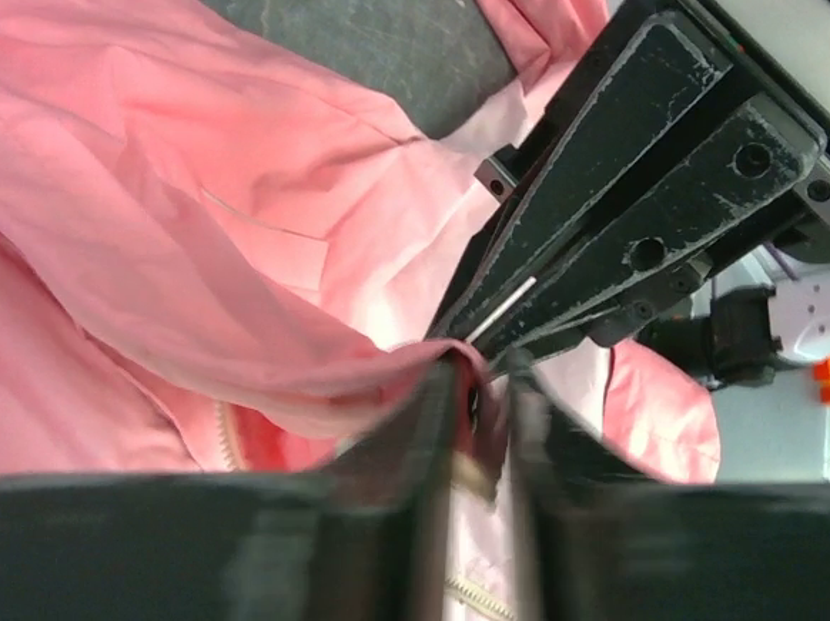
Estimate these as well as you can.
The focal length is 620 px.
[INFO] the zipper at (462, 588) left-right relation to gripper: left
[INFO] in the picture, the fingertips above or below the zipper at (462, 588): above
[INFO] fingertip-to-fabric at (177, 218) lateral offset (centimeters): left by 13.2
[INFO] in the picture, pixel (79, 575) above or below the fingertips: below
